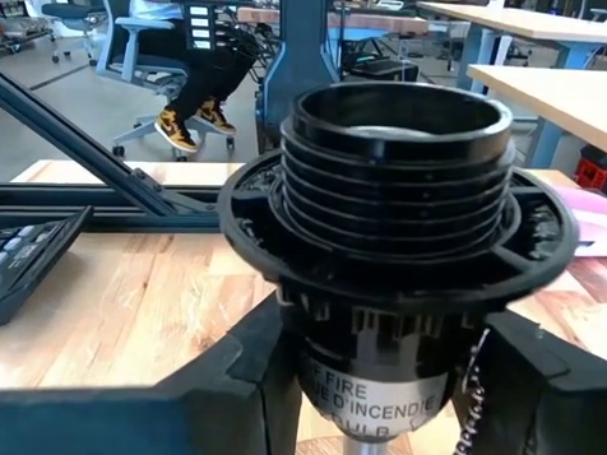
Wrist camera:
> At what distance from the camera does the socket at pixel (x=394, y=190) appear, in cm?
Approx. 6.2 centimetres
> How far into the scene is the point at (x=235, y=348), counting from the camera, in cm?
Approx. 6.9 centimetres
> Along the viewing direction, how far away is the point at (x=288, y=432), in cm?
Approx. 8.2 centimetres
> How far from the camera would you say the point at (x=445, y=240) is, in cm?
Approx. 6.6 centimetres
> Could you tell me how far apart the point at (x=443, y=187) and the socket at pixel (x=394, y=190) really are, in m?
Approx. 0.008 metres
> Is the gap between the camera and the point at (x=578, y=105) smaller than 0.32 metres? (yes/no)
No
